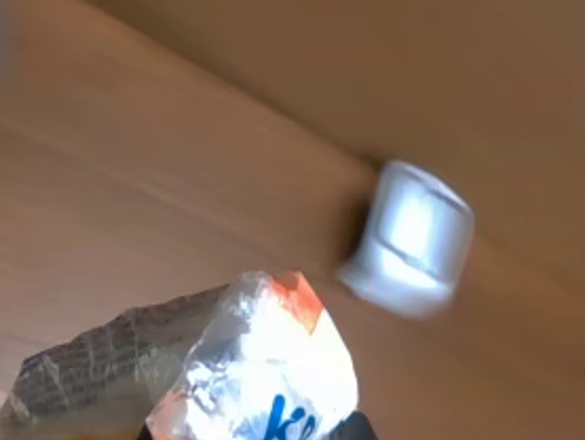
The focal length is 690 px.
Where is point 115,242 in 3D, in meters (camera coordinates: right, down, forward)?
(-0.159, 0.020, 0.604)

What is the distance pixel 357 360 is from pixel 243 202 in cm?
20.0

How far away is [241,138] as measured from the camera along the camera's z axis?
722 millimetres

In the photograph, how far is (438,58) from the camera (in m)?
0.66

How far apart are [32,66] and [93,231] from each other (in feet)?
0.54

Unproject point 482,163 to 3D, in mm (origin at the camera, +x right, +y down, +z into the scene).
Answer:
(210, -63, 785)

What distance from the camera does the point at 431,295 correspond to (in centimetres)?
72.2

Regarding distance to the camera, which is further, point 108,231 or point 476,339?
point 476,339

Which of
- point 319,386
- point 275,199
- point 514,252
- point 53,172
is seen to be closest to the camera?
point 319,386

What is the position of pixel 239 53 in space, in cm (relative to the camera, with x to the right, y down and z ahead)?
(-5.6, -17.2, 70.7)

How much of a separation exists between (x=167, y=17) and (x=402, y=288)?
36.2 cm

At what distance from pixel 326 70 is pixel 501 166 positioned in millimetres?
232

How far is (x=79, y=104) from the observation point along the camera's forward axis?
0.63 meters

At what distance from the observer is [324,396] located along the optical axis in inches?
3.38

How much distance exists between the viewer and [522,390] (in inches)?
32.90

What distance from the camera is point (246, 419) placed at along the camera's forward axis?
79 millimetres

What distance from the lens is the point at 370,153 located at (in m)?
0.81

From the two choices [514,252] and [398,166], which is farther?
[514,252]

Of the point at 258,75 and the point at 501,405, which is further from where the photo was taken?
the point at 501,405

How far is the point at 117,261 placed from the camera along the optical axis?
60.0cm

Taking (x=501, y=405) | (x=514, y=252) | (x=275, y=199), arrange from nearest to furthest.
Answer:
(x=275, y=199) < (x=501, y=405) < (x=514, y=252)

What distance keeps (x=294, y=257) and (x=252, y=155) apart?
0.378 feet

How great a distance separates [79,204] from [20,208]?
5.2 centimetres
